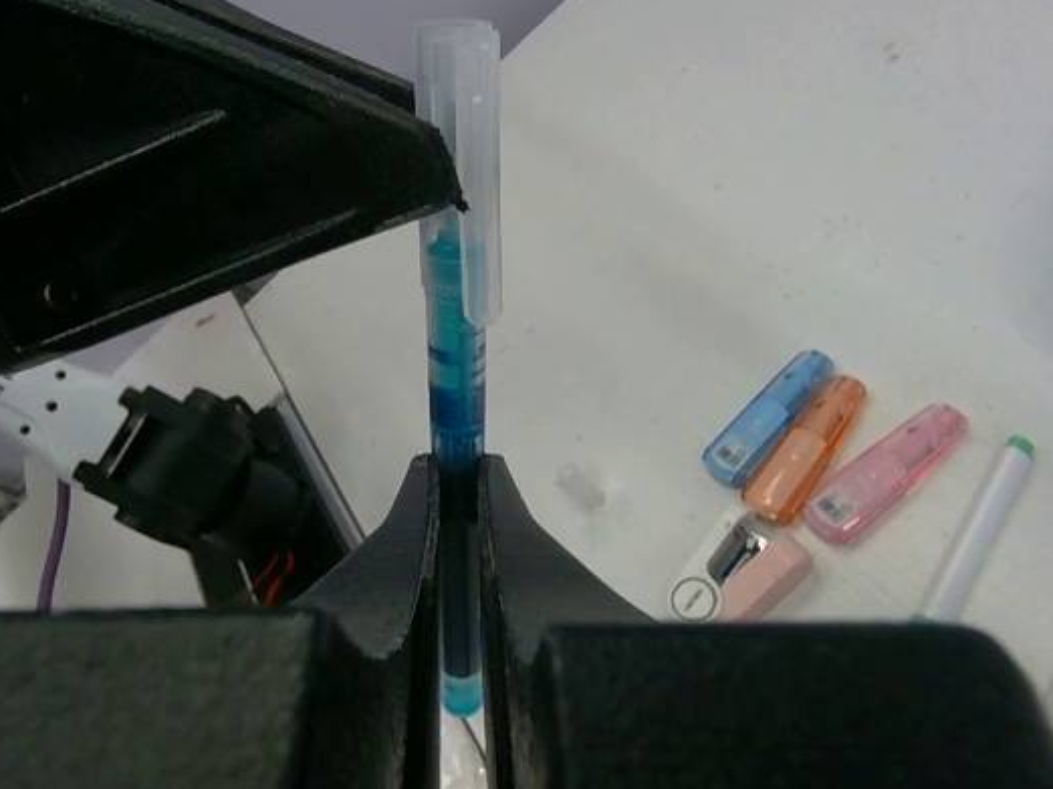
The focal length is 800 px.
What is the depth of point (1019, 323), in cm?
38.0
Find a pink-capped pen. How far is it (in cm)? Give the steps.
Location: (866, 489)
Endpoints: (814, 533), (952, 408)
Span in the image = √((952 - 814)² + (533 - 408)²) = 186 px
True span ≈ 8.7 cm
Distance from the camera = focal length × true span / span in the image = 800 × 8.7 / 186 = 37.4 cm
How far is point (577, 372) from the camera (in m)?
0.50
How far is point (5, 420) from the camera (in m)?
0.43
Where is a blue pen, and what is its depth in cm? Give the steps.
Location: (759, 428)
Endpoints: (717, 477), (818, 351)
Span in the image = √((818 - 717)² + (477 - 351)²) = 161 px
True span ≈ 8.5 cm
Distance from the camera = focal length × true span / span in the image = 800 × 8.5 / 161 = 42.2 cm
